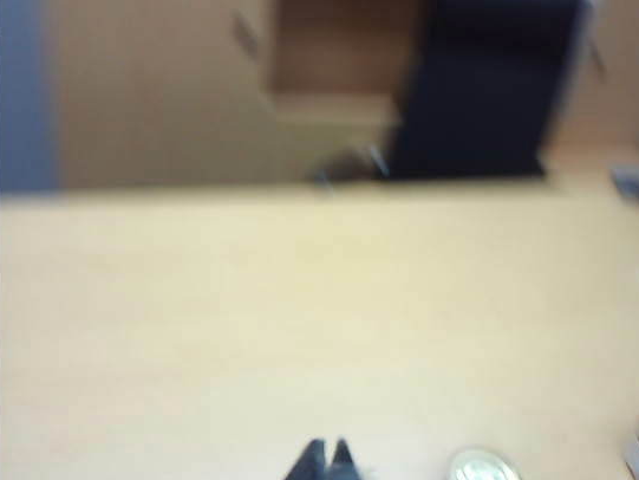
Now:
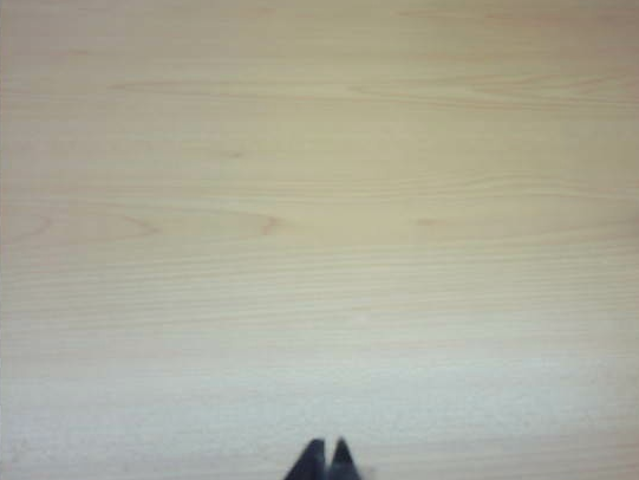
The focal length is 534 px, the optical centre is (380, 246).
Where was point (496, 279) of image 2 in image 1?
out of view
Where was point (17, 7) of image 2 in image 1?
out of view
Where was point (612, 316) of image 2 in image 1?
out of view
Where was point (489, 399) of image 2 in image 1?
out of view
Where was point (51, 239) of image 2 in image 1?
out of view
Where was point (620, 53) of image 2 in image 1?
[415, 288]
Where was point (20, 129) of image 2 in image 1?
out of view
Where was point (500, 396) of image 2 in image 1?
out of view
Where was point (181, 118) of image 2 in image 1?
[25, 419]
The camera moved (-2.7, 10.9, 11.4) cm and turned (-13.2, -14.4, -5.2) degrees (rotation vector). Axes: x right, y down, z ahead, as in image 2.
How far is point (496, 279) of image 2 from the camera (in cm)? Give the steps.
Match in image 1: out of view, so can't triangulate
Estimated depth ≈ 29.4 cm
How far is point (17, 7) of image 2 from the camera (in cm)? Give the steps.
Match in image 1: out of view, so can't triangulate
Estimated depth ≈ 60.5 cm
